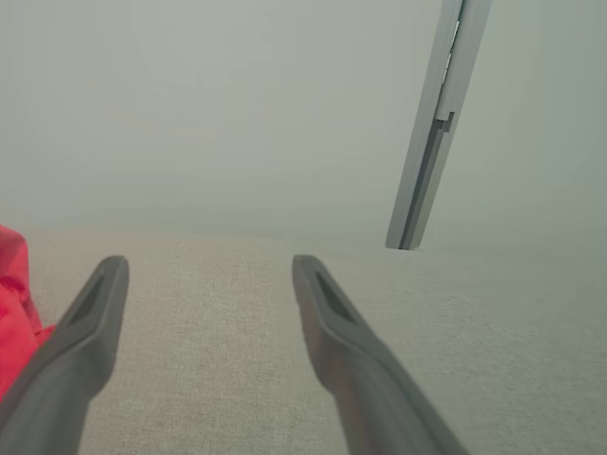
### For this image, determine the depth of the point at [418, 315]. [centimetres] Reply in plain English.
Roughly 38.1 centimetres.

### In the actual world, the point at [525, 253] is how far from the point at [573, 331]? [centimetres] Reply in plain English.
Roughly 50.3 centimetres in a straight line.

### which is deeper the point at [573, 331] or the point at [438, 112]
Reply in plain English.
That would be the point at [438, 112].

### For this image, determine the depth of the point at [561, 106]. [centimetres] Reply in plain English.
Maybe 77.0 centimetres.

